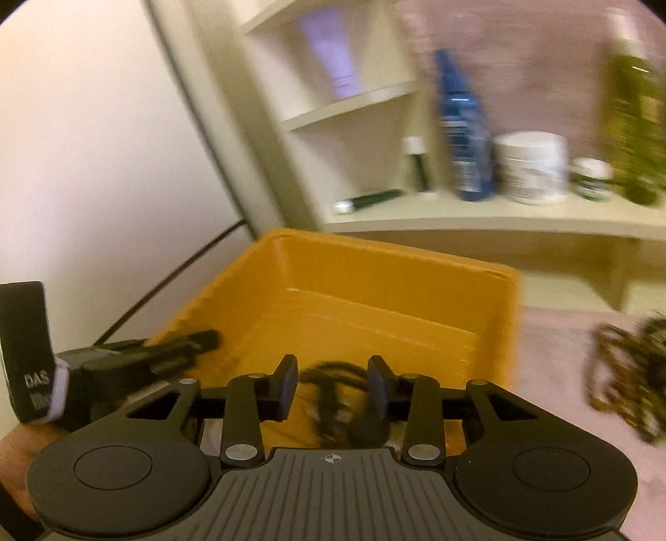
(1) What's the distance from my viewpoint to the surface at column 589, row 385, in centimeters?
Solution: That's 17.6 centimeters.
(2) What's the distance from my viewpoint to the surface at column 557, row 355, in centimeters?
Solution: That's 21.2 centimeters.
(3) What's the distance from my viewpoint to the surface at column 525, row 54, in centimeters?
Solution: That's 18.6 centimeters.
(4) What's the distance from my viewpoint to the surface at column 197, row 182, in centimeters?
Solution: That's 45.3 centimeters.
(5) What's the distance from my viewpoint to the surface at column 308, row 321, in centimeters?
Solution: That's 32.9 centimeters.
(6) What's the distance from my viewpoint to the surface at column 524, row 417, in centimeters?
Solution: That's 6.5 centimeters.
